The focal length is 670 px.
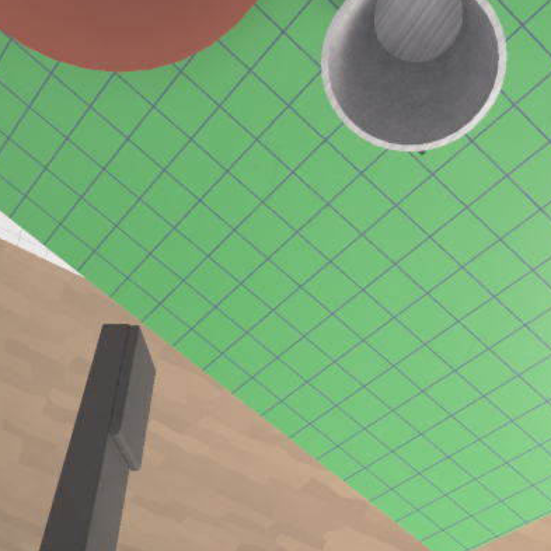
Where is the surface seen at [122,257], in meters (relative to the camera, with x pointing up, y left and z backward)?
(0.014, 0.111, -0.488)

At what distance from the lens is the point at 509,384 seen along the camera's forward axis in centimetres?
47.6

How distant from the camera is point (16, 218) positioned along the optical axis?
19.26 inches

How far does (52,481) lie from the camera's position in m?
1.935

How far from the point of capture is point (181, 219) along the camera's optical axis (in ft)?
1.509

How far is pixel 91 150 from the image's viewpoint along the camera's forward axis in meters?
0.446

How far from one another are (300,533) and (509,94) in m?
1.662

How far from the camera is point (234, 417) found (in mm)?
1644

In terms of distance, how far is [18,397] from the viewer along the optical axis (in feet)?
5.812

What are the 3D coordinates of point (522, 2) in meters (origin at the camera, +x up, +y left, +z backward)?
(0.143, -0.129, -0.343)

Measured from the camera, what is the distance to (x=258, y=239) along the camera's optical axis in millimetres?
455
